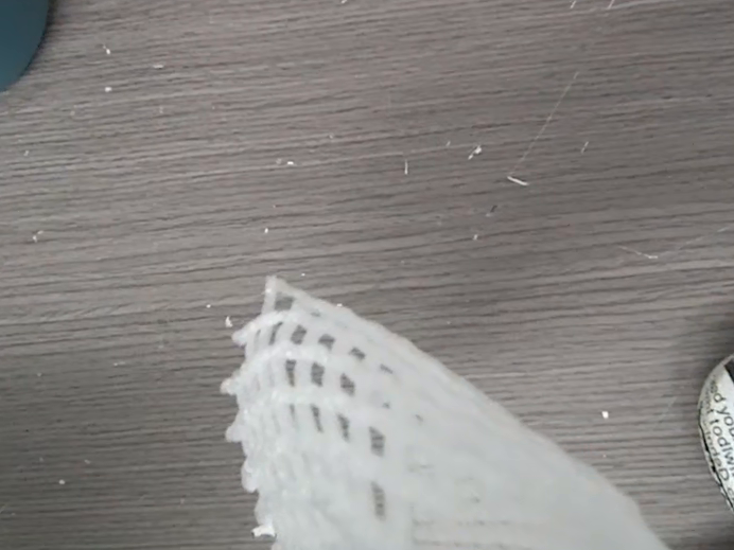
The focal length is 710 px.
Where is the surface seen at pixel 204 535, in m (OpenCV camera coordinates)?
(-0.058, 0.085, 0.265)

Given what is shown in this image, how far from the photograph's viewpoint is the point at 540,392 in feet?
0.81

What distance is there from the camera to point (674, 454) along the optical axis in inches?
9.52

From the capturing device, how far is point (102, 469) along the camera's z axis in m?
0.27

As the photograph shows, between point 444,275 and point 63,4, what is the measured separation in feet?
0.60

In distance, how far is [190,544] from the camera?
0.27 meters

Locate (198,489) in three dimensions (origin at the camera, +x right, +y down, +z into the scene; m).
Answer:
(-0.060, 0.070, 0.265)

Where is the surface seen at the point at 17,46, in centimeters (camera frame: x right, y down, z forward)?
(-12.5, -7.7, 25.1)

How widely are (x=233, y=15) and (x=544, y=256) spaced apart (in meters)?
0.14

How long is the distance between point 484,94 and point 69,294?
0.17 metres

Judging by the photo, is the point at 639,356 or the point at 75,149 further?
the point at 75,149

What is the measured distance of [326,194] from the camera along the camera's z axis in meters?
0.26

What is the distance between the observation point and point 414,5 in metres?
0.26

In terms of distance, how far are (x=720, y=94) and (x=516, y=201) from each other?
0.08m

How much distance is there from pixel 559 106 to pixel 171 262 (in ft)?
0.50

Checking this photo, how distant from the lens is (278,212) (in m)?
0.26

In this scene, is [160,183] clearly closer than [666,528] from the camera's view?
No

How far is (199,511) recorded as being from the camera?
0.27 m

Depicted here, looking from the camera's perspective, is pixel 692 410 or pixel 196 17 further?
pixel 196 17

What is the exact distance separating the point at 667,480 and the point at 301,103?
0.582ft

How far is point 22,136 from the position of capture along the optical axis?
28.2 centimetres
